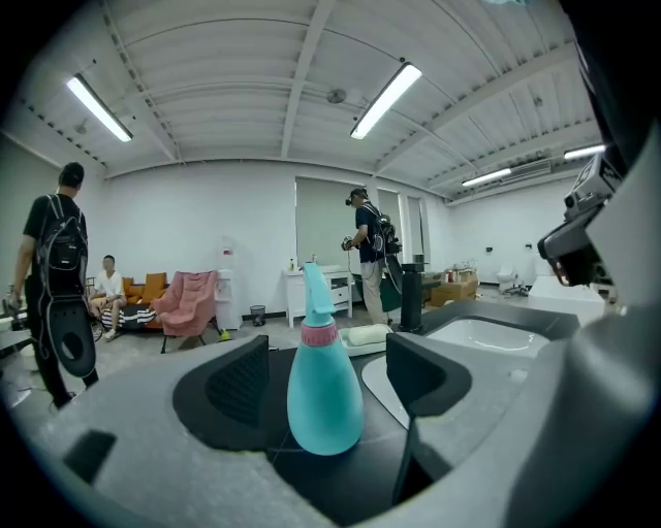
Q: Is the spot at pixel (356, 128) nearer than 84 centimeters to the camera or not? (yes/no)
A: no
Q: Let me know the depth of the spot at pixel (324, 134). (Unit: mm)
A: roughly 2071 millimeters
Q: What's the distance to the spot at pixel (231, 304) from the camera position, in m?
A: roughly 1.900 meters
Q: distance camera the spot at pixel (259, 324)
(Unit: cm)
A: roughly 210.7 centimeters
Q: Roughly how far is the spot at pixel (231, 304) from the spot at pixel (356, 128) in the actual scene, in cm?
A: roughly 285.8 centimeters
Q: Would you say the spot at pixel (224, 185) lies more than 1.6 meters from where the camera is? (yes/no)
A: yes
